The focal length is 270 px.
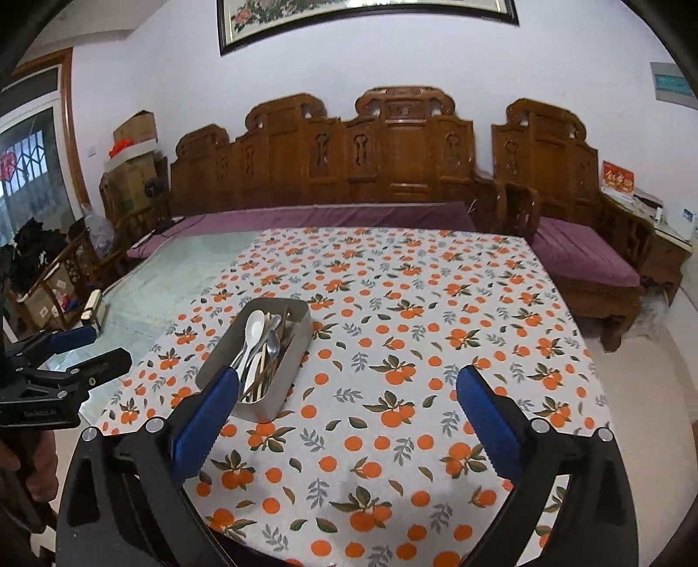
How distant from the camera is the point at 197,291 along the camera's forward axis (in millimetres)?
623

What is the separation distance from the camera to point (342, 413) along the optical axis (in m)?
0.33

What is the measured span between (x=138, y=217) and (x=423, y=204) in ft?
6.24

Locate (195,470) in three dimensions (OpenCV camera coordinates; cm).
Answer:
(-5.3, 6.1, 6.8)

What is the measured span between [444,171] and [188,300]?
126.7 cm

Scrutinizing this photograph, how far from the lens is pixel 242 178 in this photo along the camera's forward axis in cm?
151.8

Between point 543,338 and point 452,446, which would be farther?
point 543,338

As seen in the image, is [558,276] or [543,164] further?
[543,164]

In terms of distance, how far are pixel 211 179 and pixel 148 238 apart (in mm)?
594

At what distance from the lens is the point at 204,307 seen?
0.56 metres

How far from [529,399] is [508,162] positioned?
4.243 ft

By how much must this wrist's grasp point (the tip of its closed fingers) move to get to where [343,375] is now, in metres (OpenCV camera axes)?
(-0.007, 0.082, 0.254)

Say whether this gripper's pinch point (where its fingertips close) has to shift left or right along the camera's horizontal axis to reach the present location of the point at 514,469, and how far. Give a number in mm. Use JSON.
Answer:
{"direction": "right", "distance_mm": 53}

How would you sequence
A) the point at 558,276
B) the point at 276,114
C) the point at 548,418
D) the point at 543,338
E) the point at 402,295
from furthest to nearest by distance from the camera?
1. the point at 276,114
2. the point at 558,276
3. the point at 402,295
4. the point at 543,338
5. the point at 548,418

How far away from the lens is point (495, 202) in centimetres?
75.0

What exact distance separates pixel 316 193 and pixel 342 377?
127.1 centimetres

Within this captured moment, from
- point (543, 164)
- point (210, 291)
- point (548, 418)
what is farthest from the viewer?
point (543, 164)

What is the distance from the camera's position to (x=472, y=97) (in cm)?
100.7

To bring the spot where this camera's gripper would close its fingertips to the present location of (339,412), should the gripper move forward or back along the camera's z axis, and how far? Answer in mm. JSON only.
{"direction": "forward", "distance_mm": 203}

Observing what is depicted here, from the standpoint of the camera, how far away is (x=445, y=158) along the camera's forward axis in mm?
1185

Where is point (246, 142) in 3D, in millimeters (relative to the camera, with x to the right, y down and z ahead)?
(-641, -961, 1423)

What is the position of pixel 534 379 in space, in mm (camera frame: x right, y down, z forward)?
(284, 129, 321)

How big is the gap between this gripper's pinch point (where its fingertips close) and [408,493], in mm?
220

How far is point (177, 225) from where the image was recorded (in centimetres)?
156.8

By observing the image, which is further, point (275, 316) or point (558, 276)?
point (558, 276)

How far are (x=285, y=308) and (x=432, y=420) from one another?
0.999ft

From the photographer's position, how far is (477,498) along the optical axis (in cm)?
20.9
